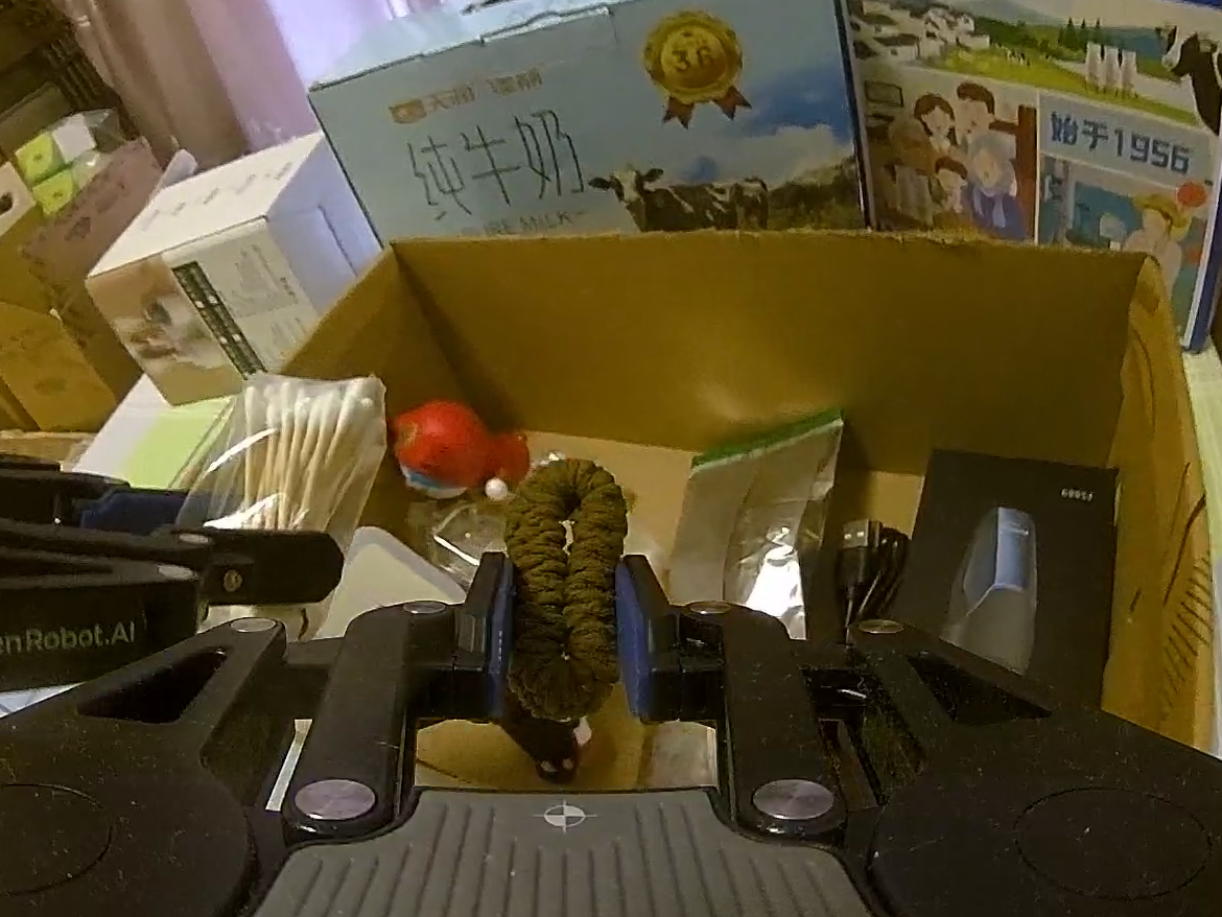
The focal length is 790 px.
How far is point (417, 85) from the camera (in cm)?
37.1
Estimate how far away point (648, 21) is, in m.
0.33
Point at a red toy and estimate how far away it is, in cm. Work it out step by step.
Pixel: (446, 449)
Edge pixels: (460, 494), (461, 405)
Size in the image = sqrt((461 - 460)^2 + (494 - 405)^2) = 89 px
Physical size: about 4.1 cm
Distance from the camera = focal length * physical size / size in the image = 790 * 4.1 / 89 = 36.4 cm
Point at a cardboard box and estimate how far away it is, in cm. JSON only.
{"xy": [666, 86], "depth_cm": 35.4}
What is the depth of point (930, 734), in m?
0.06
